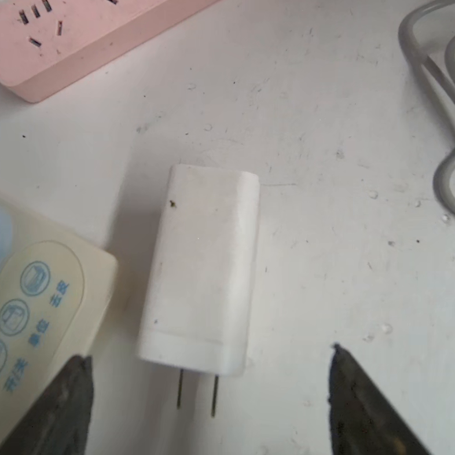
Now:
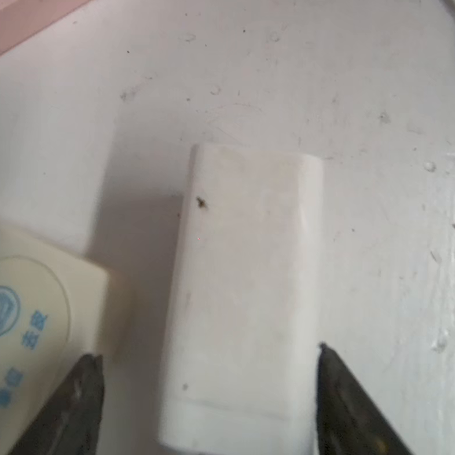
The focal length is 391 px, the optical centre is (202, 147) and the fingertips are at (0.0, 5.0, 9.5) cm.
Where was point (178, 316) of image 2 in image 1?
[154, 278]
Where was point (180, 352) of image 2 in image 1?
[154, 300]
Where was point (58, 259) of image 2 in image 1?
[80, 245]
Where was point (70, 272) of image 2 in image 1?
[88, 256]
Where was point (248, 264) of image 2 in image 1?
[199, 244]
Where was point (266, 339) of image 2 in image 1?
[209, 291]
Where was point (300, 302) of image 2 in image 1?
[234, 269]
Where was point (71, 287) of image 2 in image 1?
[87, 266]
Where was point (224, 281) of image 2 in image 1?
[183, 254]
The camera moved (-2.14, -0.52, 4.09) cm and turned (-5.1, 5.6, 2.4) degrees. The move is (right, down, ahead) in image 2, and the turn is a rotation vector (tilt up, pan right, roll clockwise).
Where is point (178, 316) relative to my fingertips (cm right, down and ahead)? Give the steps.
Same point in image 1: (154, 278)
Lens distortion: small
With the camera's turn undone = (154, 278) rotated by (5.1, -5.6, -2.4) degrees = (121, 245)
Disparity in y = 245 - 316 = -71 px
Pixels from centre = 245 - 147 = 98 px
Depth = (focal length × move down - pixels from centre × move ahead) / disparity = (391 × (-0.52) - 98 × 4.09) / (-71) = (-203.32 - 400.82) / (-71) = -604.14 / (-71) = 8.5 cm
Right of the camera ≈ -0.5 cm
Down from the camera ≈ 3.4 cm
From the fingertips = (right, down, depth) - fingertips = (-0.5, 3.4, 8.5) - (0.0, 5.0, 9.5) = (-0.5, -1.6, -1.0) cm
If I closed now, would that point be between the fingertips? no
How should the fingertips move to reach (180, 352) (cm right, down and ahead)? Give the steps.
Same point in image 1: (154, 300)
Lens distortion: small
With the camera's turn undone = (154, 300) rotated by (5.1, -5.6, -2.4) degrees = (122, 266)
Disparity in y = 266 - 352 = -86 px
Pixels from centre = 266 - 147 = 119 px
Depth = (focal length × move down - pixels from centre × move ahead) / disparity = (391 × (-0.52) - 119 × 4.09) / (-86) = (-203.32 - 486.71) / (-86) = -690.03 / (-86) = 8.0 cm
Right of the camera ≈ -0.4 cm
Down from the camera ≈ 3.9 cm
From the fingertips = (right, down, depth) - fingertips = (-0.4, 3.9, 8.0) - (0.0, 5.0, 9.5) = (-0.4, -1.1, -1.5) cm
If I closed now, would that point be between the fingertips? maybe
